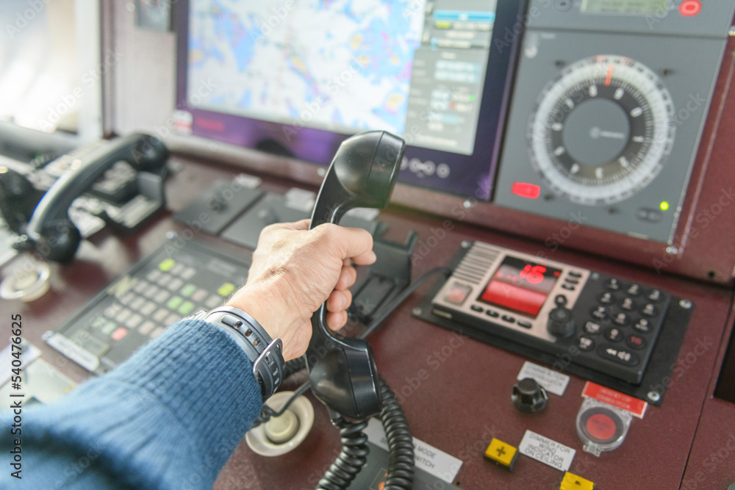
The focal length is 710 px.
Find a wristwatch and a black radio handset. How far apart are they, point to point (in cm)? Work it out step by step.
Wristwatch: at (250, 344), depth ≈ 50.5 cm
Black radio handset: at (334, 199), depth ≈ 58.2 cm
Gap across the image ≈ 12.1 cm
Depth gap = 58.2 - 50.5 = 7.7 cm
Straight-line distance = √(gap across the image² + depth gap²) = √(12.1² + 7.7²) = 14.3 cm
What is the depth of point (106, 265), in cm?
76.3
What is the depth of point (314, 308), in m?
0.565
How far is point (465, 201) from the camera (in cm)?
76.2
